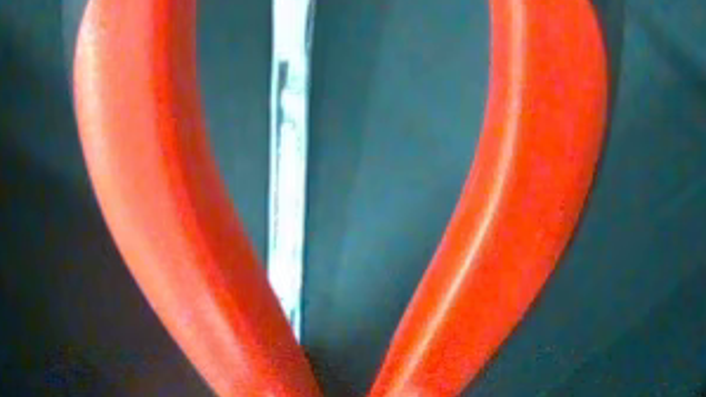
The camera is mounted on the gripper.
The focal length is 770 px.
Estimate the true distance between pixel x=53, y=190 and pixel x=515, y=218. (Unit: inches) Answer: 6.7
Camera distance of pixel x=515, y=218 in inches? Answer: 2.9
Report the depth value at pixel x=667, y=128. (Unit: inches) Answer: 7.8
